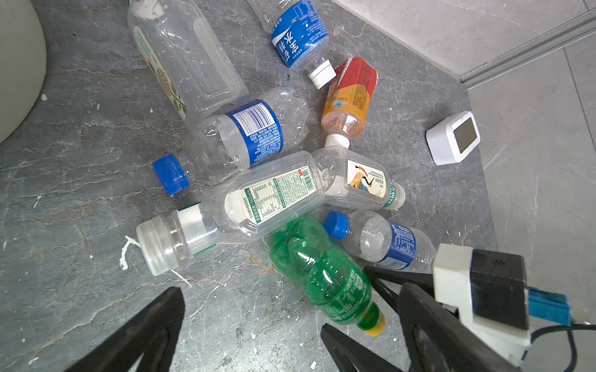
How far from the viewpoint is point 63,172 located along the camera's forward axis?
0.170 meters

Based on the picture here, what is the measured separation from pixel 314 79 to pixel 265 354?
11.83 inches

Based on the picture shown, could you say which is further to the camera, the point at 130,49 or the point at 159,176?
the point at 130,49

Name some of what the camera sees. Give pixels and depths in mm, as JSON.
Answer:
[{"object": "orange-red bottle", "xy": [351, 96], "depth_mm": 281}]

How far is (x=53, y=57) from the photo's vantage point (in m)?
0.175

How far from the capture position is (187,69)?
177mm

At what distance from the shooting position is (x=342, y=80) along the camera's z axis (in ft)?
0.966

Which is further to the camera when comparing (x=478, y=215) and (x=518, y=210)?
(x=518, y=210)

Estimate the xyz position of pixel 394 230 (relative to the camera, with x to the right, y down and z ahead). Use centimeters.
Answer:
(12.0, 5.1, 28.3)

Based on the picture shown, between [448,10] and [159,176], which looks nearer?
[159,176]

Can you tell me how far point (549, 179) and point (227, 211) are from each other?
75.1 centimetres

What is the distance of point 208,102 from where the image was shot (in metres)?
0.182

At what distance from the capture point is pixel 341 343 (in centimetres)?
19.1

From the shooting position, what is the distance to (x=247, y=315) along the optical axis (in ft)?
0.754

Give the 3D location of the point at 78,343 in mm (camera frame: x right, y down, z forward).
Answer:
(-161, 108, 164)

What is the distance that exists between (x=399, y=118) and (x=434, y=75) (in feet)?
0.740

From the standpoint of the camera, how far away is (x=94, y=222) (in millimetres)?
176

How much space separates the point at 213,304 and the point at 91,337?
0.088 metres
